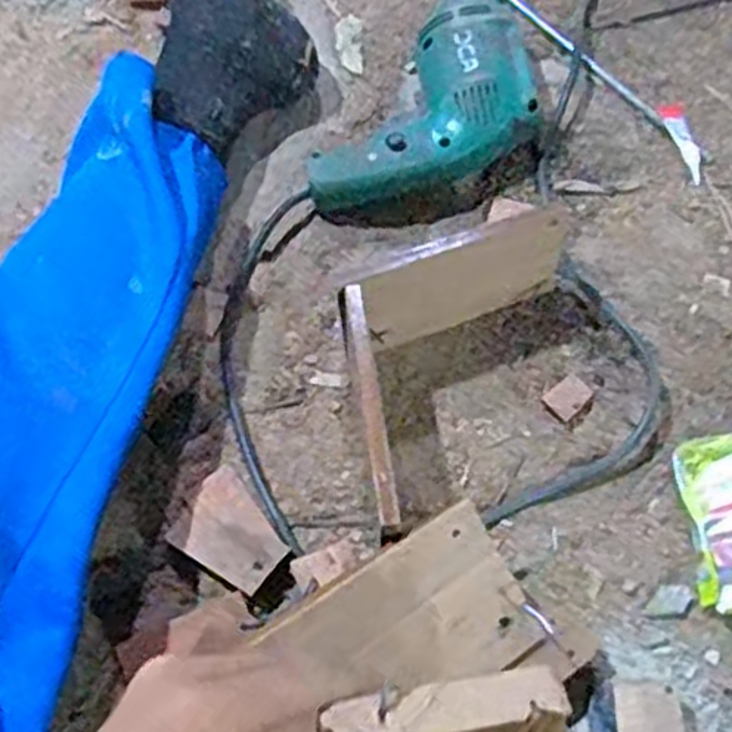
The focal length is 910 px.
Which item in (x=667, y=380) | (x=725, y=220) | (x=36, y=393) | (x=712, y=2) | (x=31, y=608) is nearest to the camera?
(x=31, y=608)

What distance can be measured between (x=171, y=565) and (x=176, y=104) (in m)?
0.327

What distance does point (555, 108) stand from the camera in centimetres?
70.1

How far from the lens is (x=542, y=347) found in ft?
2.000

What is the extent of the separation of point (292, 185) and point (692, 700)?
17.29 inches

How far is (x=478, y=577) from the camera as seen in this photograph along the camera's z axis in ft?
1.562

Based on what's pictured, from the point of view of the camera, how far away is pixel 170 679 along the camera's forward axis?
0.991 feet

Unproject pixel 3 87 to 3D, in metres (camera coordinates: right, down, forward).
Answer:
(-0.305, -0.234, 0.766)

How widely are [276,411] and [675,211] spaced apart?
32.5cm

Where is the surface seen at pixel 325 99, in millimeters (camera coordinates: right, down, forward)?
(-33, -215, 731)

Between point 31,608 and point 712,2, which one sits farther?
point 712,2

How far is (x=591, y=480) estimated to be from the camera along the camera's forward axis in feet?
1.845

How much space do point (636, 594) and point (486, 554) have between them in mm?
109

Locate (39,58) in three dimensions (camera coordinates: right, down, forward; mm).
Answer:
(-282, -266, 785)

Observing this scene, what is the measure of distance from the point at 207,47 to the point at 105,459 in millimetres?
335

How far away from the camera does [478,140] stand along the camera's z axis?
65.8 centimetres

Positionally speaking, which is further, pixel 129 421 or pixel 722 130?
pixel 722 130

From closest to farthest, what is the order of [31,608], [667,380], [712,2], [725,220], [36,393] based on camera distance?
[31,608], [36,393], [667,380], [725,220], [712,2]

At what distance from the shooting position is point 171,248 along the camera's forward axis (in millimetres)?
568

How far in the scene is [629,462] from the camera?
0.566 metres

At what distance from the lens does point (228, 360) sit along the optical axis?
608 mm

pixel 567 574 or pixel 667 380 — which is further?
pixel 667 380

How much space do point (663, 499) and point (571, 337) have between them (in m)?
0.123
